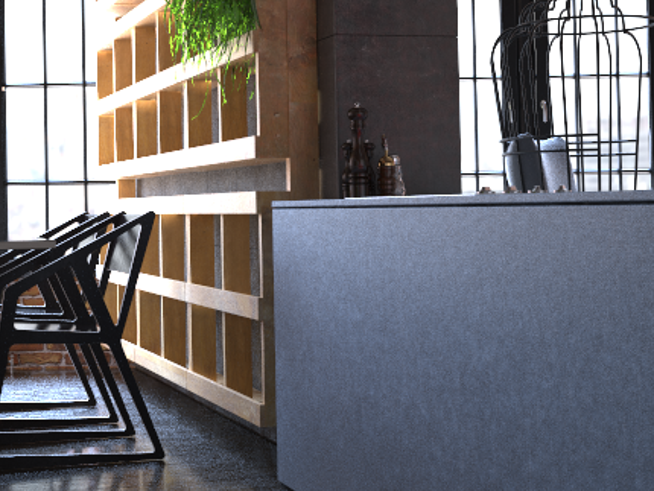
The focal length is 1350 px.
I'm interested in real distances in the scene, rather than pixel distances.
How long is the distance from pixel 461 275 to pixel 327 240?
802mm

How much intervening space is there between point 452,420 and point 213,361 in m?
2.29

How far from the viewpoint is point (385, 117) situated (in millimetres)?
4126

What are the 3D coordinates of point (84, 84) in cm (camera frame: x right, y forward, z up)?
(-128, 704, 85)

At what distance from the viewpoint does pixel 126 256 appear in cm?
456

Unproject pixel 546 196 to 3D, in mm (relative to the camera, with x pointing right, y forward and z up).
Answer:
(393, 2473, 89)

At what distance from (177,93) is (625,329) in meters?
3.49

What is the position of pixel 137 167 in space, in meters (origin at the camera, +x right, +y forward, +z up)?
(-0.82, 5.80, 0.34)

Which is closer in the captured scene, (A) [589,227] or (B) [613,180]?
(A) [589,227]

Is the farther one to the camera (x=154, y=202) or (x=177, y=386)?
(x=177, y=386)

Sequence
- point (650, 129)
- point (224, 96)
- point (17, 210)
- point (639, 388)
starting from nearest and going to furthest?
1. point (639, 388)
2. point (224, 96)
3. point (650, 129)
4. point (17, 210)

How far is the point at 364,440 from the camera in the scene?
11.0 ft

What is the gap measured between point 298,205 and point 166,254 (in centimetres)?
180

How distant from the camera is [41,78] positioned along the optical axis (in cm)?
4357

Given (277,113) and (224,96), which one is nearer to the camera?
(277,113)

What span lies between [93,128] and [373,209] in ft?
137

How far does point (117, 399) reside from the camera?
4867 millimetres

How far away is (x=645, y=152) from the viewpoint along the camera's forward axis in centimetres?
4398

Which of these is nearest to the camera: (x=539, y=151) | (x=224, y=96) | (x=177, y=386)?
(x=224, y=96)

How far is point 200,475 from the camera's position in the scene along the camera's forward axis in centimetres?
419

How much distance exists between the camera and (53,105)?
143 feet

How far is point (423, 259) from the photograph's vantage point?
2993 mm

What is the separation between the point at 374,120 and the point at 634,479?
2046 mm
